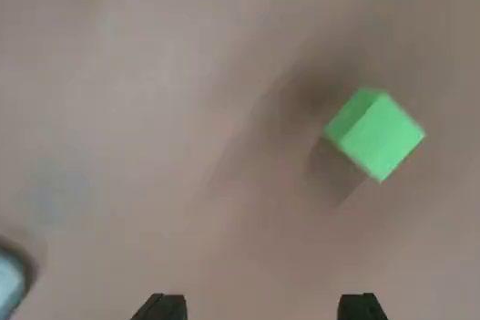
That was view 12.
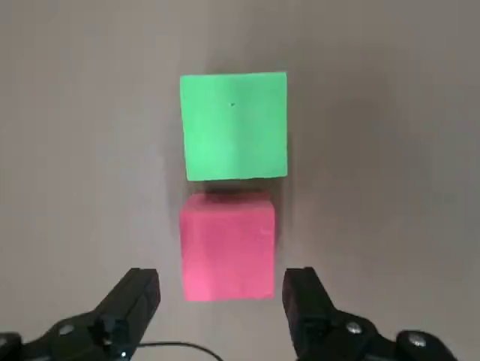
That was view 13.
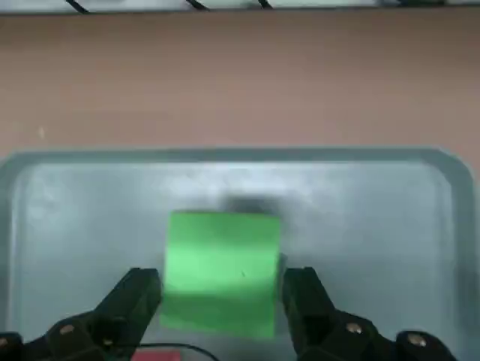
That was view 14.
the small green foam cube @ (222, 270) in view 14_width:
58 millimeters
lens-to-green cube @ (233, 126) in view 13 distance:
167 millimeters
